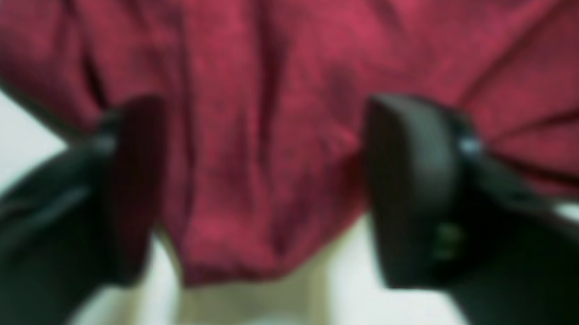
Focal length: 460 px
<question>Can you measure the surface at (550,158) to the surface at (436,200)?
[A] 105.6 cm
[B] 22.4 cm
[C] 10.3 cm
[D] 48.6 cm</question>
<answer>[C]</answer>
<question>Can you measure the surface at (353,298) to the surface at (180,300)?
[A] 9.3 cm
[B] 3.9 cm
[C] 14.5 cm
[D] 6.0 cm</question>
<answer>[D]</answer>
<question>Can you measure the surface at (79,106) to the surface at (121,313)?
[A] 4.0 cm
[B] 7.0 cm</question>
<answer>[B]</answer>
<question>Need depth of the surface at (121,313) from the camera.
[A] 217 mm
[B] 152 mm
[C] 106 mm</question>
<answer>[B]</answer>
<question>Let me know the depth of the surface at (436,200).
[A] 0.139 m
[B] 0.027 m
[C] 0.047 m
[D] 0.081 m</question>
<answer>[D]</answer>
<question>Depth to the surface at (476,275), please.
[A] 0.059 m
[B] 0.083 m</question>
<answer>[B]</answer>
